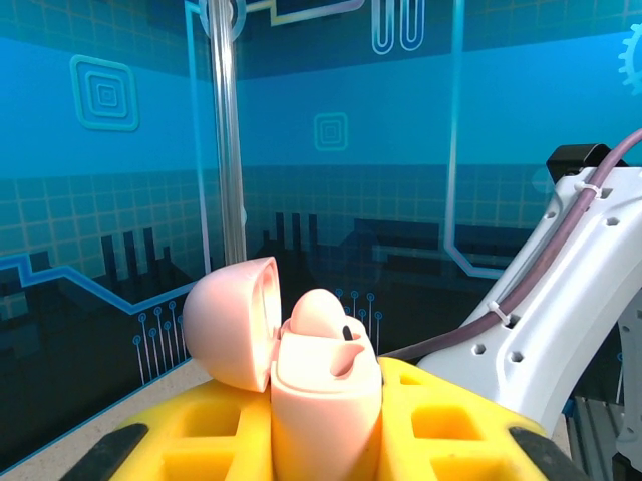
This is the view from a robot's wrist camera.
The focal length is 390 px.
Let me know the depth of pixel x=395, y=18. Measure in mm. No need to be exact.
693
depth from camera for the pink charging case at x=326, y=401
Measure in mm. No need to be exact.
61
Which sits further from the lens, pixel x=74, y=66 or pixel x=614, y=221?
pixel x=74, y=66
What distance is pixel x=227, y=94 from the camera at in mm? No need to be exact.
865
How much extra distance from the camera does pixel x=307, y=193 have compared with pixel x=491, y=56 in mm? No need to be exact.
211
